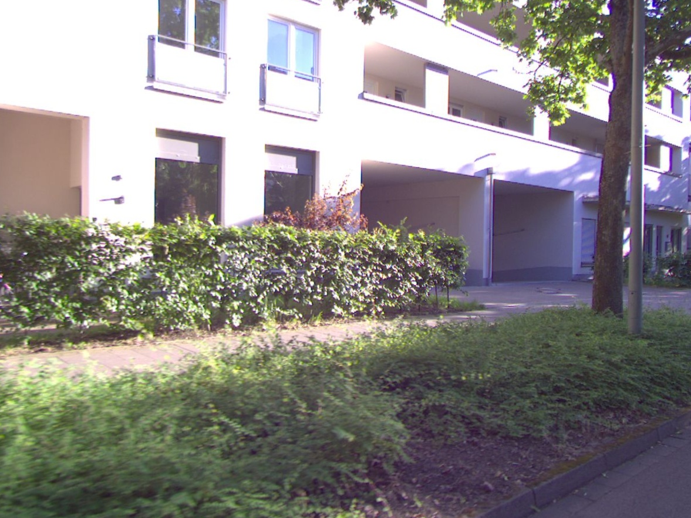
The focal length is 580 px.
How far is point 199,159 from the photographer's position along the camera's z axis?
12.7 metres

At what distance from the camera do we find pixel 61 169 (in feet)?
41.5

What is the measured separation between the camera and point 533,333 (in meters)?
6.58

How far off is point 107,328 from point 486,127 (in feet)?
51.3

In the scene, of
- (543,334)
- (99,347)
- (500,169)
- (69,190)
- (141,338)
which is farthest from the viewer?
(500,169)

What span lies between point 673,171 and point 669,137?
5.86ft

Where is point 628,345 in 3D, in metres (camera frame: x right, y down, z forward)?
(2.87, 0.85, 6.20)

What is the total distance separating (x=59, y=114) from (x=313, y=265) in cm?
584

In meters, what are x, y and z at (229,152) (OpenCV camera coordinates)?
(-2.64, -2.35, 13.12)

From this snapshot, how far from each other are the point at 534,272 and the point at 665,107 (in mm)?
12289

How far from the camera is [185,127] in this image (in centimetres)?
1233

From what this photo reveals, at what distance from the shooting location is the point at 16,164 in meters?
12.0

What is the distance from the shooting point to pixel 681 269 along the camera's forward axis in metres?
22.4

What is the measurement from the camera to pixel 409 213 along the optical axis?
22.8 meters

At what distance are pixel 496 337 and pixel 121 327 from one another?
4659mm

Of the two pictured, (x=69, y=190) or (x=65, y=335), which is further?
(x=69, y=190)

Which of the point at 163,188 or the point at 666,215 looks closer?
the point at 163,188

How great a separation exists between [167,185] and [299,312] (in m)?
7.46

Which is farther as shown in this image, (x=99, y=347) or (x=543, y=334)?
(x=99, y=347)

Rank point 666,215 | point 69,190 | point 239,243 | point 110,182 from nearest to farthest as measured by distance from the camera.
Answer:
point 239,243
point 110,182
point 69,190
point 666,215

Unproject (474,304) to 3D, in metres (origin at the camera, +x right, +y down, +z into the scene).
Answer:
(2.77, 0.94, 12.95)

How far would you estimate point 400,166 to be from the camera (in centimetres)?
1834

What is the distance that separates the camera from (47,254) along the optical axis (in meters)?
6.70
